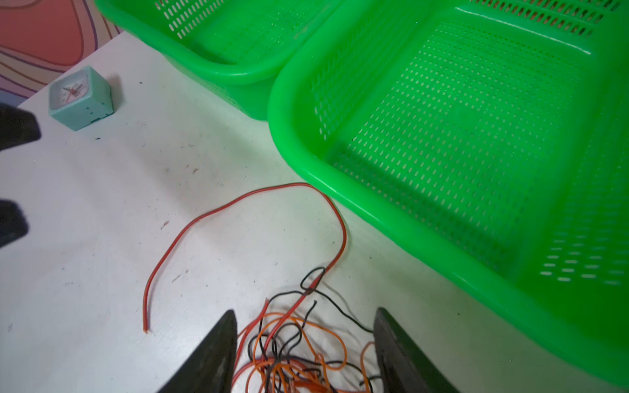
[request] What is the full left/right, up/down, forward/back move of the jaws toward the small teal clock @ (79,104)?
[reply] Left 276 mm, up 59 mm, forward 237 mm.
[request] Determine the axial distance between the fingertips and the perforated green plastic basket @ (448,112).
[reply] ~194 mm.
[request] How far is the perforated green plastic basket @ (448,112) displaced sideways from the gripper fingers?
[reply] Right 167 mm.
[request] Find how much the perforated green plastic basket @ (448,112) is above or below the end effector axis, per the wrist camera.
[reply] Up 55 mm.
